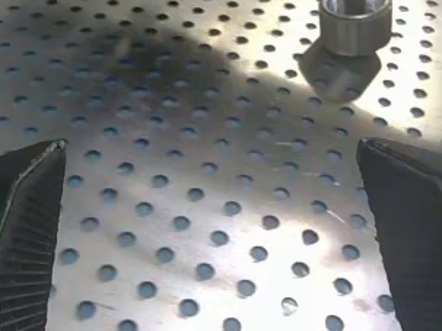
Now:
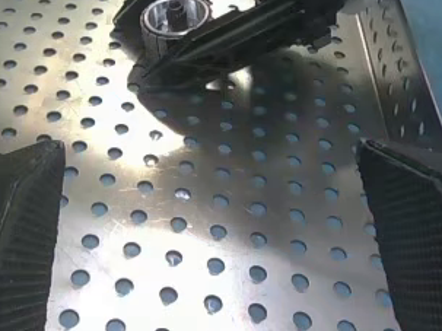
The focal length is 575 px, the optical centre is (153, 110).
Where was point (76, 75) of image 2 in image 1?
[246, 41]
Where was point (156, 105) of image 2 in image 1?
[318, 77]
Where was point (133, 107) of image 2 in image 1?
[295, 75]
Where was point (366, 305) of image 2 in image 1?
out of view
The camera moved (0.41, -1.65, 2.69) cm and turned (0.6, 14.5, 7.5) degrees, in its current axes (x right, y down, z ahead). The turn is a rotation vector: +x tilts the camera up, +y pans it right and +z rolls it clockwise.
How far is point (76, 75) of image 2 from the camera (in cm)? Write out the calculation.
Match in image 1: (246, 41)
Lens distortion: small
With the camera's turn undone = (246, 41) rotated by (-0.6, -14.5, -7.5) degrees = (91, 46)
Shift in y = 46 − 75 = -29 px
Pixels from centre = 46 − 110 = -64 px
Depth = (focal length × move down − pixels from centre × move ahead) / shift = (575 × (-1.65) − (-64) × 2.69) / (-29) = (-948.75 − (-172.16)) / (-29) = -776.59 / (-29) = 26.8 cm
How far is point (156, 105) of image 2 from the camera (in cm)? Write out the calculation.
Match in image 1: (318, 77)
Lens distortion: small
With the camera's turn undone = (318, 77) rotated by (-0.6, -14.5, -7.5) degrees = (163, 73)
Shift in y = 73 − 105 = -32 px
Pixels from centre = 73 − 110 = -37 px
Depth = (focal length × move down − pixels from centre × move ahead) / shift = (575 × (-1.65) − (-37) × 2.69) / (-32) = (-948.75 − (-99.53)) / (-32) = -849.22 / (-32) = 26.5 cm
